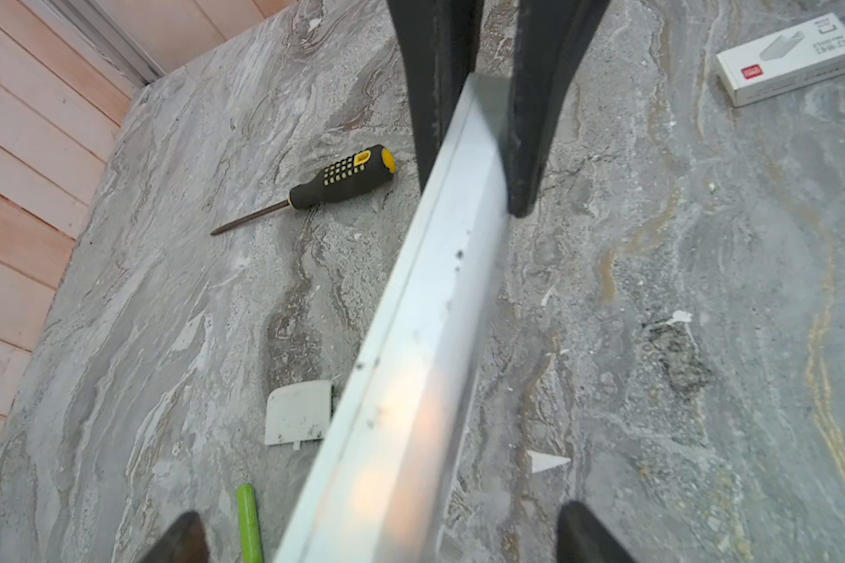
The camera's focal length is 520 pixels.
**Of the two sideways gaps around the green battery @ <244, 491>, is the gap to the left border the smaller one?**
yes

**Which side of the green battery @ <244, 491> do I put my fingers on to slide it closer to the gripper, left or right, in the camera view?**
left

